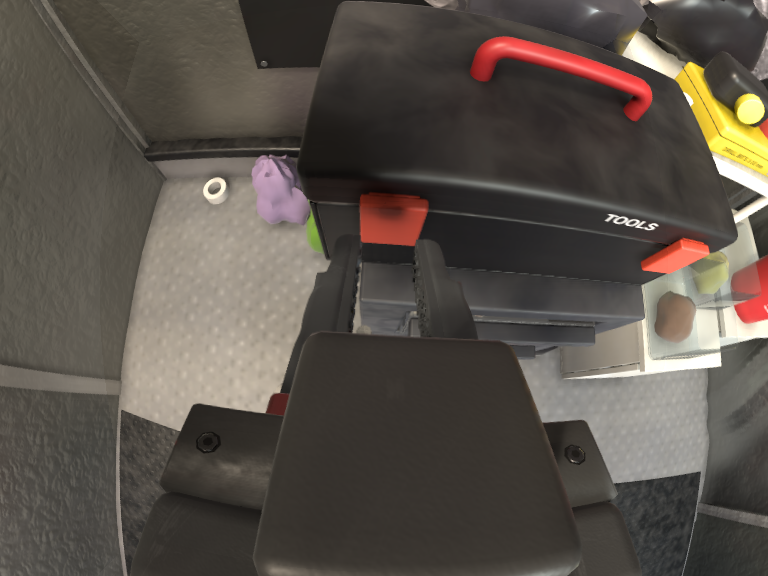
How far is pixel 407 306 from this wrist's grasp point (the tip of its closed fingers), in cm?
13.9

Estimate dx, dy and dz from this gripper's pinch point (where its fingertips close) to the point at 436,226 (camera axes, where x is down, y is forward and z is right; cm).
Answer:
(-2.3, 6.2, 3.2)

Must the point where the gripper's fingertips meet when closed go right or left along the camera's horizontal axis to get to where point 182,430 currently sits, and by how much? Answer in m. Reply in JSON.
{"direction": "left", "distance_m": 0.038}

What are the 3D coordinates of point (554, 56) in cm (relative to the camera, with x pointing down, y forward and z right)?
(-13.7, 16.7, 10.1)

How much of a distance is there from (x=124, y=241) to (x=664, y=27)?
4.839ft

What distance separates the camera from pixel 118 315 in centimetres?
99.6

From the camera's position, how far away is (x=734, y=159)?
11.63 inches

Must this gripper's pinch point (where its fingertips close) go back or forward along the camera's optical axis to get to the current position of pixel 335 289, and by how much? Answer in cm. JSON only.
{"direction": "back", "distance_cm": 4.8}

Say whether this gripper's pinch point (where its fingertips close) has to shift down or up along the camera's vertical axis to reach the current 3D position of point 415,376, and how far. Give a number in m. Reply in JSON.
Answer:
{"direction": "down", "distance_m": 0.027}

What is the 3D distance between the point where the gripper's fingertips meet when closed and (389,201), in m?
0.03

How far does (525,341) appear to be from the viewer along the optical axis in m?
0.33

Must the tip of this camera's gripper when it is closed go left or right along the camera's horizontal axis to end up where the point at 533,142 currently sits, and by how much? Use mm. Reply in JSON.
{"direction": "right", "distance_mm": 84}

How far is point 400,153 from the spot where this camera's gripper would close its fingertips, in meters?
0.05

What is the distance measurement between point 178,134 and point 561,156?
123.0 cm

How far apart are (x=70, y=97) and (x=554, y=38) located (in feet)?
3.64

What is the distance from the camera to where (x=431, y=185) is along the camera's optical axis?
0.586 ft

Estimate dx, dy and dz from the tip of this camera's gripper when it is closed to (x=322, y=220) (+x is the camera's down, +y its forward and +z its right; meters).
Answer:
(-0.028, 0.063, -0.042)

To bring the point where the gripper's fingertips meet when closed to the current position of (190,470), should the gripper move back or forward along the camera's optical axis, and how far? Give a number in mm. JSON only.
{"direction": "back", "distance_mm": 119}

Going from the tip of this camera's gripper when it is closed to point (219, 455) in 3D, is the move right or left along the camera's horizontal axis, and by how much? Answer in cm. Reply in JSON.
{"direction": "left", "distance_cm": 2.9}

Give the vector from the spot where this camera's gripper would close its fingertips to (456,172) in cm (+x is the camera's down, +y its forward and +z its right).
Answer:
(-4.2, 0.7, 3.5)
